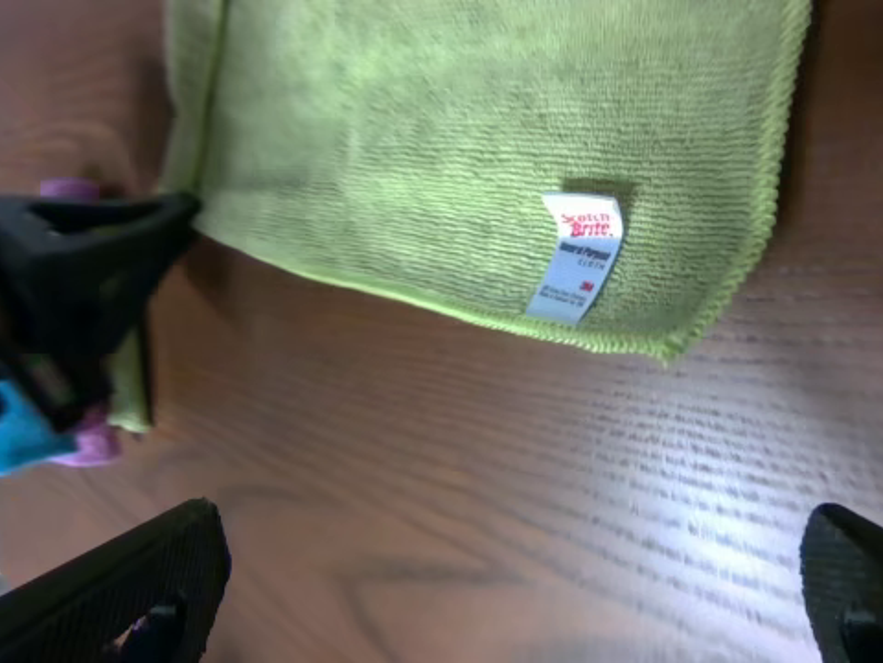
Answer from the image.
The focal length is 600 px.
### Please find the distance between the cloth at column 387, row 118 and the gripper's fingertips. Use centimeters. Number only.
15.8

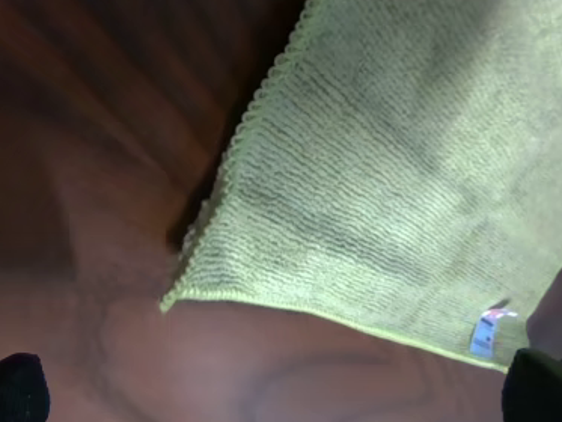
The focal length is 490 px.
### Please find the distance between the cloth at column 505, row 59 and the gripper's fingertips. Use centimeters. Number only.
13.4

